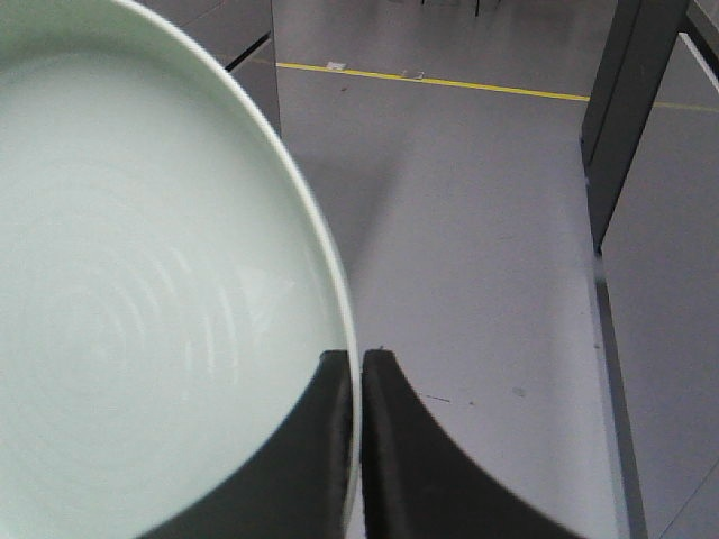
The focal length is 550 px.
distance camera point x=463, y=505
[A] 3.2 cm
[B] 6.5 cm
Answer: B
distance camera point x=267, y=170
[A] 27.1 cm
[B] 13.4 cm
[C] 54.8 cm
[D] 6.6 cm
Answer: B
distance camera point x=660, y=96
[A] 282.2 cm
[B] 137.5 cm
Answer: B
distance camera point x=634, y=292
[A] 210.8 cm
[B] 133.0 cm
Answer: B
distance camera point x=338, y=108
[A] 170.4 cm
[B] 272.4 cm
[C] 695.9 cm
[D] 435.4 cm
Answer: B
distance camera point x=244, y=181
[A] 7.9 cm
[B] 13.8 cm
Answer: B
